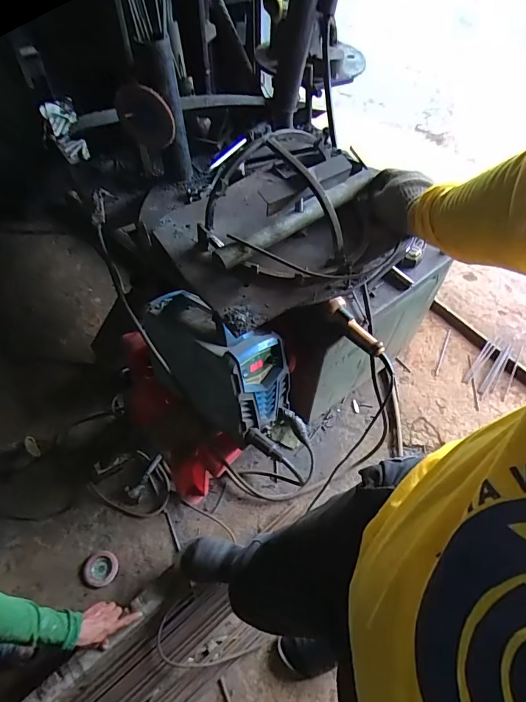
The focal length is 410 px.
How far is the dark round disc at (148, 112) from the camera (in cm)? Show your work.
Opposite edges: (118, 89), (172, 143)
Real size ≈ 12.0 cm
Size in pixels = √((172 − 118)² + (143 − 89)²) = 76 px
Distance from the camera = focal length × real size / size in pixels = 410 × 12.0 / 76 = 64.7 cm
